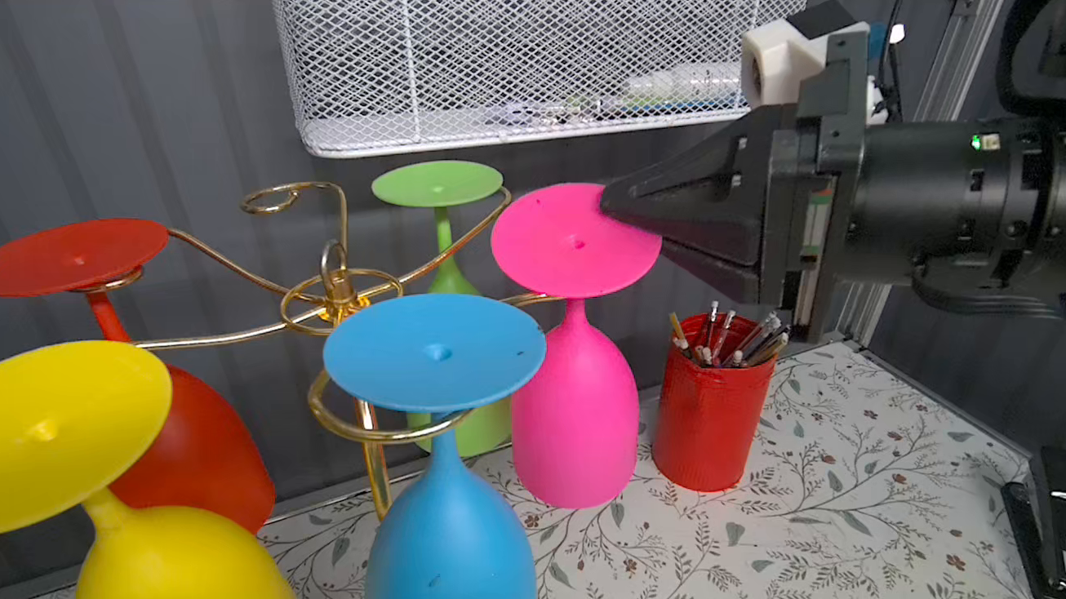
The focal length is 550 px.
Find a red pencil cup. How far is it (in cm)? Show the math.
Position in the image: (709, 423)
Edges: (660, 410), (756, 428)
Span in the image = sqrt((756 - 660)^2 + (428 - 410)^2) = 98 px
True span ≈ 9.7 cm
Distance = focal length * true span / span in the image = 550 * 9.7 / 98 = 54.4 cm
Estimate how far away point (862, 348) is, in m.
0.848
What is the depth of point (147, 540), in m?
0.214
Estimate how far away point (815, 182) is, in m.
0.182
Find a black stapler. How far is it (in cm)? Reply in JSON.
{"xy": [1050, 526], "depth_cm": 51.6}
